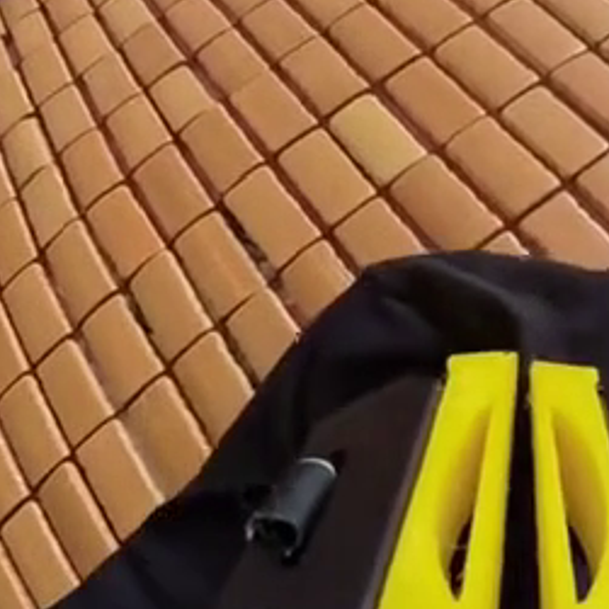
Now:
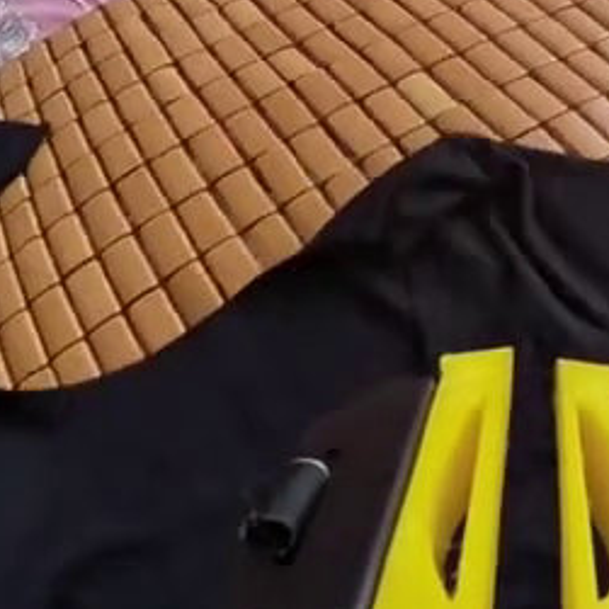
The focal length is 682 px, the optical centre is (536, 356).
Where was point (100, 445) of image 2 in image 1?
out of view
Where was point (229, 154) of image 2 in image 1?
[98, 270]
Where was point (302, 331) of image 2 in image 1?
[212, 603]
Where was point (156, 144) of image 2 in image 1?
[12, 256]
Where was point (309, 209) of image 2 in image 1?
[209, 370]
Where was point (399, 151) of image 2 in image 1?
[338, 250]
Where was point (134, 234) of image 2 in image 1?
out of view
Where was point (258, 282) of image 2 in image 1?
[145, 514]
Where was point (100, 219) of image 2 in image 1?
out of view
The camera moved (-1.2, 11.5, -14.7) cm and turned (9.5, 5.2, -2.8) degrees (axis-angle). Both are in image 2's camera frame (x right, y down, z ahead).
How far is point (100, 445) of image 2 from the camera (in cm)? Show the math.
Same point in image 1: out of view, so can't triangulate
Depth ~ 28.9 cm
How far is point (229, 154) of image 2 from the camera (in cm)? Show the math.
Same point in image 1: (98, 270)
Lens distortion: too large to triangulate
Depth ~ 37.2 cm
